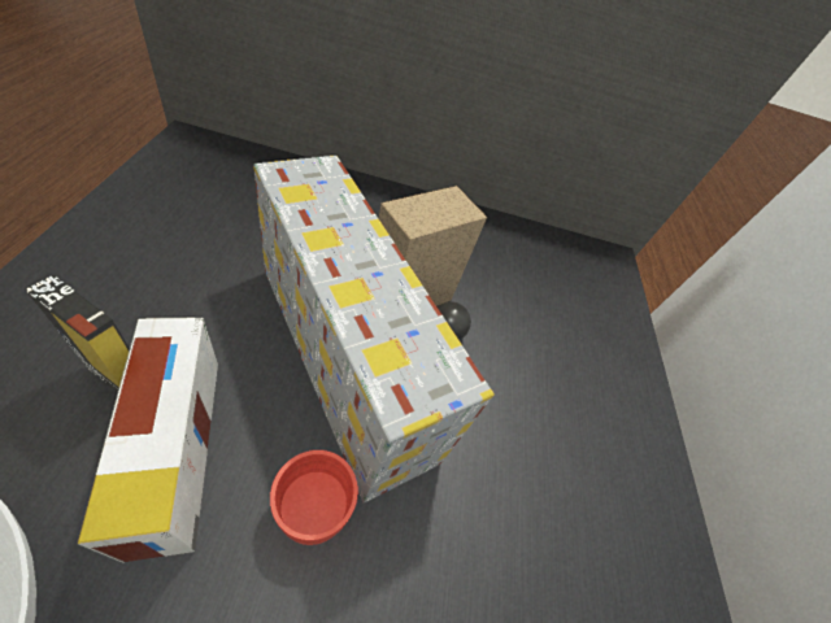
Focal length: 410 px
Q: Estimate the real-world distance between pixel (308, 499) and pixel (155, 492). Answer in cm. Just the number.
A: 10.3
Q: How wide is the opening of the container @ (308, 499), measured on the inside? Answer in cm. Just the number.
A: 5.0
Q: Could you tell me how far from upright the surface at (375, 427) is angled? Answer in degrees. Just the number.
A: 1
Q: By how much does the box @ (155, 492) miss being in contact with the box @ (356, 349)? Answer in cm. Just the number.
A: 6.6
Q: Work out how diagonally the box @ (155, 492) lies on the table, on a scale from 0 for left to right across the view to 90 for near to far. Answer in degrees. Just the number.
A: 80
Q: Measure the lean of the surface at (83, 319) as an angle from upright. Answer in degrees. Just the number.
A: 90
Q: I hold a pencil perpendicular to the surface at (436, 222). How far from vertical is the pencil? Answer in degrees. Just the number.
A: 1
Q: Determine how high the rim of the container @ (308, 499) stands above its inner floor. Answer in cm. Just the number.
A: 3.3
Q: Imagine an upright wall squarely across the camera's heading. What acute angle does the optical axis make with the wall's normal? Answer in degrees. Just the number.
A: 50
